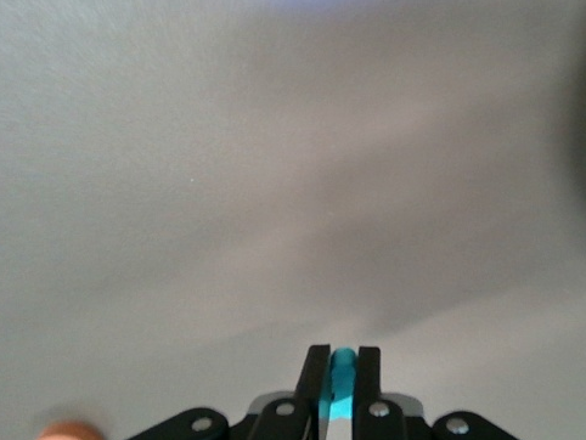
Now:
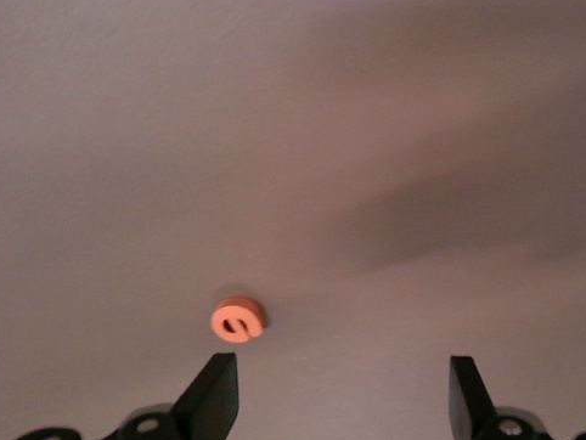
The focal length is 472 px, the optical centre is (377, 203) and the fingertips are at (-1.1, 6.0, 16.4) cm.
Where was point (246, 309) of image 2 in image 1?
[76, 436]
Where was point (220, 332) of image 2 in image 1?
out of view
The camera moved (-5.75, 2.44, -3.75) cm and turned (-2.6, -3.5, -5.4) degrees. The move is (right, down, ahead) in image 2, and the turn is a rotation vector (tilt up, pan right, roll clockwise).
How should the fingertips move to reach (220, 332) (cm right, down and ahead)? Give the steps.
Same point in image 1: out of view, so can't triangulate
Estimated depth: about 24.8 cm
Right of the camera = (x - centre x) * depth / focal length = (220 - 377) * 24.8 / 472 = -8.2 cm
Down from the camera = (y - centre y) * depth / focal length = (332 - 203) * 24.8 / 472 = 6.8 cm
From the fingertips = (right, down, depth) - fingertips = (-8.2, 6.8, 24.8) - (-1.1, 6.0, 16.4) = (-7.1, 0.8, 8.4) cm
Is that point where the fingertips would close? no
